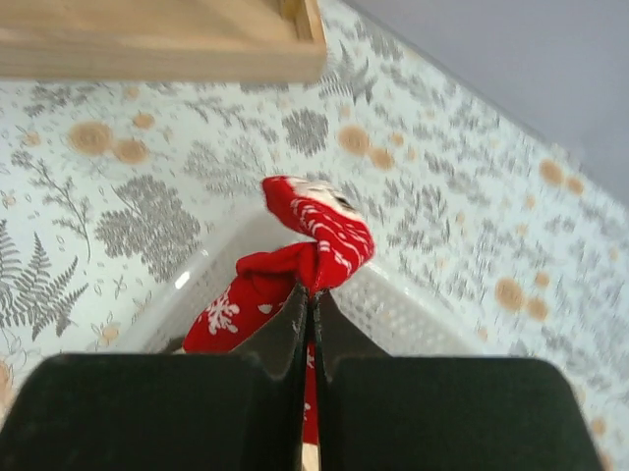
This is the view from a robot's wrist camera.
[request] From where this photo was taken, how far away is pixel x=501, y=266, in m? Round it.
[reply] 0.47
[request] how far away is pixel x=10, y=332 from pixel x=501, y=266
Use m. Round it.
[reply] 0.51
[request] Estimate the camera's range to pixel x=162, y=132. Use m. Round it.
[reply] 0.41
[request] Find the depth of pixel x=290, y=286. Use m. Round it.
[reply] 0.15
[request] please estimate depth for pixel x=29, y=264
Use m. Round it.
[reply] 0.34
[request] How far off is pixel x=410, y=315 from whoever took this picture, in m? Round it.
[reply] 0.32
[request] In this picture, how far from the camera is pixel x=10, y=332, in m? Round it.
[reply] 0.32
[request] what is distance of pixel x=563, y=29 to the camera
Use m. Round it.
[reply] 0.45
